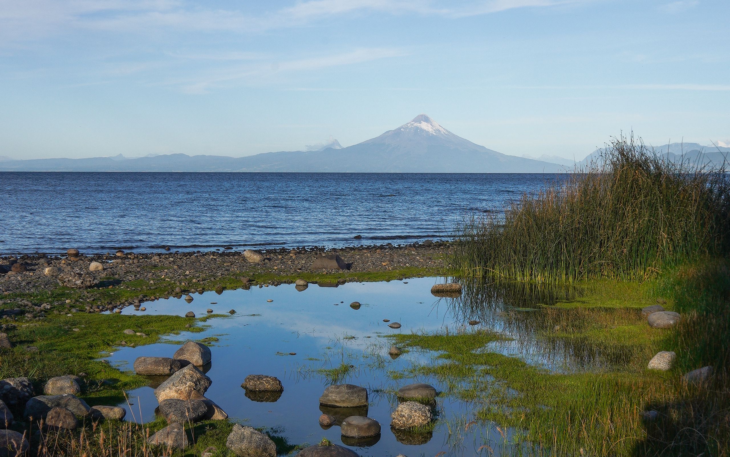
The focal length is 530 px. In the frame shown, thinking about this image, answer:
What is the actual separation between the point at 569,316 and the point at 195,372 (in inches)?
265

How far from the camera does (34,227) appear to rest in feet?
91.7

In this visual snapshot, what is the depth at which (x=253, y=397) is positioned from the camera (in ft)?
21.2

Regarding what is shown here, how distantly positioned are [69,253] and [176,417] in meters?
15.9

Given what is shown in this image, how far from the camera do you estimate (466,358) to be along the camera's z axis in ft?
25.2

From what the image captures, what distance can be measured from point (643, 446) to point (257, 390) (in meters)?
4.25

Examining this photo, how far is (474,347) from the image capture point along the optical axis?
27.0 feet

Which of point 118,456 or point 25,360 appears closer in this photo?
point 118,456

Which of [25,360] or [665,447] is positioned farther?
[25,360]

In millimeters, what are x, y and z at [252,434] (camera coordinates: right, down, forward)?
(-1066, 1943, 5020)

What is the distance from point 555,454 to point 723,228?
367 inches

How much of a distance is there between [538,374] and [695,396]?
1849mm

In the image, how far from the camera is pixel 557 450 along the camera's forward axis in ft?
16.0

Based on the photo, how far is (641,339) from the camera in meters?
8.21

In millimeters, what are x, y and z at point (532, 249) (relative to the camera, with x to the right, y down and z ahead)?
(3992, 493, 12672)

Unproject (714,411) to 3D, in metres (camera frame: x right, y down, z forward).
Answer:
(3.22, 1.68, 4.89)

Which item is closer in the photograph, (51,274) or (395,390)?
(395,390)

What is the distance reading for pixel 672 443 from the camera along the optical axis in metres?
4.38

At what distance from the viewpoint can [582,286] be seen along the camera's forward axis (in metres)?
12.0

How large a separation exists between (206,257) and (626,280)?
13083 millimetres

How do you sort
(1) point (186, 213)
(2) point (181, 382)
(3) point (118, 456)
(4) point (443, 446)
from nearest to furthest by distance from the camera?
1. (3) point (118, 456)
2. (4) point (443, 446)
3. (2) point (181, 382)
4. (1) point (186, 213)

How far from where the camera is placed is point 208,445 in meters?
5.07

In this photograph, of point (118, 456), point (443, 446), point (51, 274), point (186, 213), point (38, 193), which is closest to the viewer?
point (118, 456)
